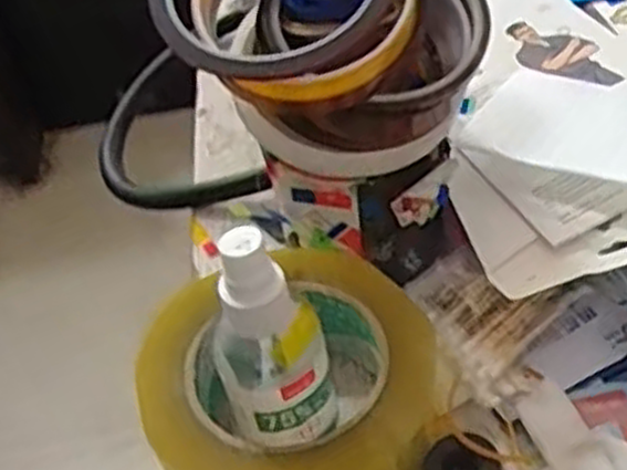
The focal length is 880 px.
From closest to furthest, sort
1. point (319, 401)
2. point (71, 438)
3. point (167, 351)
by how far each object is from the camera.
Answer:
1. point (319, 401)
2. point (167, 351)
3. point (71, 438)

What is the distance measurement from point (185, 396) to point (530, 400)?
14.0 cm

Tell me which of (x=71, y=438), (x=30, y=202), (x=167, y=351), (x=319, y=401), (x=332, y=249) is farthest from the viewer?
(x=30, y=202)

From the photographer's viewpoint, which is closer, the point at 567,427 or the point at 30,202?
the point at 567,427

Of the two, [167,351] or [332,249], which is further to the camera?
[332,249]

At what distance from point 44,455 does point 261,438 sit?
103.9cm

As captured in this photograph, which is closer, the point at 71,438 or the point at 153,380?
the point at 153,380

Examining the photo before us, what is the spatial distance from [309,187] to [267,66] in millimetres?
82

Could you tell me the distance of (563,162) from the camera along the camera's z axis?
0.410 metres

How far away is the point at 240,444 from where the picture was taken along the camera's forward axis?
0.344 m

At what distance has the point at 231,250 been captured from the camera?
0.279 meters

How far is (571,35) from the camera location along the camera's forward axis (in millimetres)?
500

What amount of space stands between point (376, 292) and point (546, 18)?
0.774 ft

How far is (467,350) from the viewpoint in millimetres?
379

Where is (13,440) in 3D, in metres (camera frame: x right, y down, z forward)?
(-0.416, 0.288, 1.298)

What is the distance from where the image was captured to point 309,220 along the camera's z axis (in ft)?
1.325

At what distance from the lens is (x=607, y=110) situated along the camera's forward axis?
1.432 ft

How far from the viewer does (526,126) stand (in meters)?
0.434

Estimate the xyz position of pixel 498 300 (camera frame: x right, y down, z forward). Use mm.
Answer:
(84, 30, 391)

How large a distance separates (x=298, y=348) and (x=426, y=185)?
0.111 metres

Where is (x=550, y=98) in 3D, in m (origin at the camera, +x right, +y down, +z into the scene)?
(0.125, -0.072, 0.451)

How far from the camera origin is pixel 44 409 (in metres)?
1.319

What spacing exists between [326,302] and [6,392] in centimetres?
107.1
